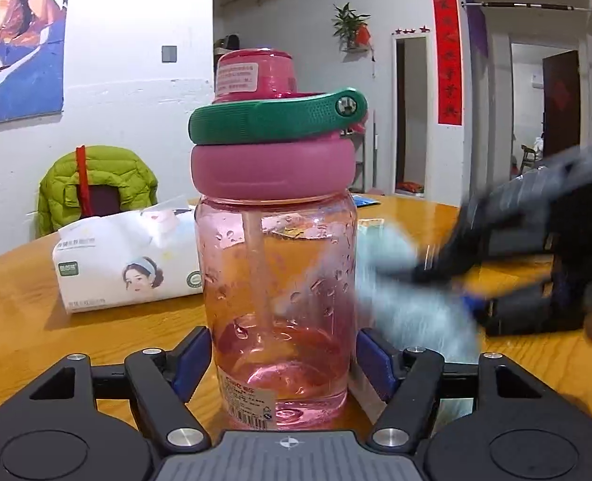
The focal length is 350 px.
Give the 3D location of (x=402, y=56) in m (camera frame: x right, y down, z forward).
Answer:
(0.893, -1.545, 2.571)

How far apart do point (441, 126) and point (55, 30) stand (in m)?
2.621

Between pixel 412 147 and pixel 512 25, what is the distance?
6.859 ft

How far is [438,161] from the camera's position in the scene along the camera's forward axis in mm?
2614

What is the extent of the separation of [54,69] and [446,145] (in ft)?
8.625

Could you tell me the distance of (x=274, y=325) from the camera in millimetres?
119

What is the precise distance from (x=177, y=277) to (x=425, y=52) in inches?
113.47

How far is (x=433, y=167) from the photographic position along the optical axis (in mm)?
2649

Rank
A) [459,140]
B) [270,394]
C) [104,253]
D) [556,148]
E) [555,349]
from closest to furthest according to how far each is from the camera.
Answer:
1. [270,394]
2. [555,349]
3. [104,253]
4. [459,140]
5. [556,148]

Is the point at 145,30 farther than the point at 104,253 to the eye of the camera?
Yes

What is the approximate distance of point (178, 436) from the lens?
5.9 centimetres

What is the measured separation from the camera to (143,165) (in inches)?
53.72

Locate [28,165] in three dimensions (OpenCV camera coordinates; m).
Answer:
(-1.100, -0.321, 1.121)

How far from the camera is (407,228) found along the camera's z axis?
0.544 m

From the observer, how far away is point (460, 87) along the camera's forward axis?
2.319 metres

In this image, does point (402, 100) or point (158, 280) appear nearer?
point (158, 280)

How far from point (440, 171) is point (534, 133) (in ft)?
6.531

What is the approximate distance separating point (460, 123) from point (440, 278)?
2720mm

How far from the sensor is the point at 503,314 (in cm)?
17.8

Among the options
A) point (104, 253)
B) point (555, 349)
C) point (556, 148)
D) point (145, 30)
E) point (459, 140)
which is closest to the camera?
point (555, 349)

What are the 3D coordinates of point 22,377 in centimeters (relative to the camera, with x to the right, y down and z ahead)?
(-21.6, 10.6, 19.9)

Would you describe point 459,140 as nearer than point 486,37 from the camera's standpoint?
Yes

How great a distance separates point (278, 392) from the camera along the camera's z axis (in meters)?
0.126
